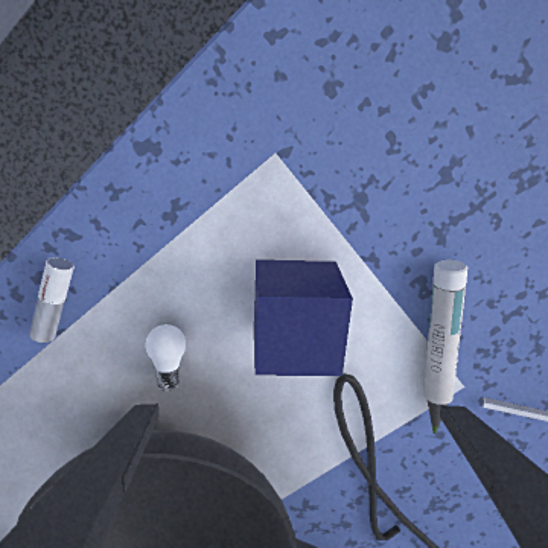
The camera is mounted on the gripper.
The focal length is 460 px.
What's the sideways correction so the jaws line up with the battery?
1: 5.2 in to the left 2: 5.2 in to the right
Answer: 1
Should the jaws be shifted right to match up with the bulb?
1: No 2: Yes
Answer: 1
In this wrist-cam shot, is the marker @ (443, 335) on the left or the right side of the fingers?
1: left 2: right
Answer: 2
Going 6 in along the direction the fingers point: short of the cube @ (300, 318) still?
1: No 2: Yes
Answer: 1
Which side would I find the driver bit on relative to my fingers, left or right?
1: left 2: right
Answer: 2
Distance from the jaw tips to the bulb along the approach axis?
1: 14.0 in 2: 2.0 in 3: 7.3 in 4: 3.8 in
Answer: 4
